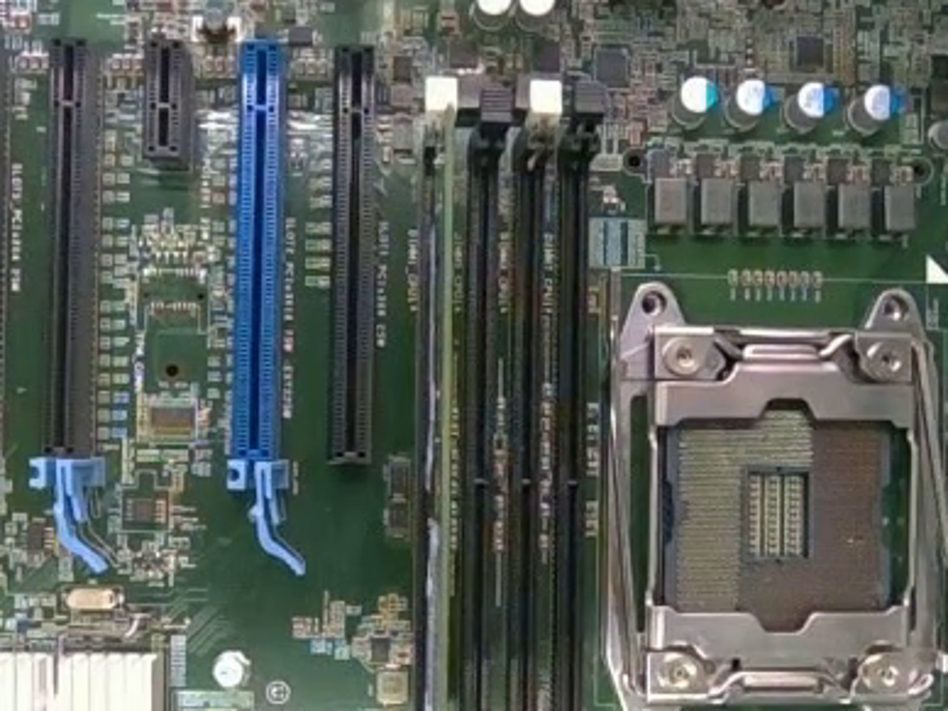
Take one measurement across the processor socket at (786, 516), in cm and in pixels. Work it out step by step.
Physical size ≈ 8.3 cm
Edge pixels: (786, 331), (786, 702)
Size in the image = 702 - 331 = 371 px
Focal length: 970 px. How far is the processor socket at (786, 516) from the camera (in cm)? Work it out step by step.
Distance = focal length × physical size / size in the image = 970 × 8.3 / 371 = 21.7 cm
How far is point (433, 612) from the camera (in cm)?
21.4
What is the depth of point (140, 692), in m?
0.206
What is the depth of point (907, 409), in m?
0.213
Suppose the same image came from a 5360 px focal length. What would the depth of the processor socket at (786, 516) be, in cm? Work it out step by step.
Distance = focal length × physical size / size in the image = 5360 × 8.3 / 371 = 119.9 cm
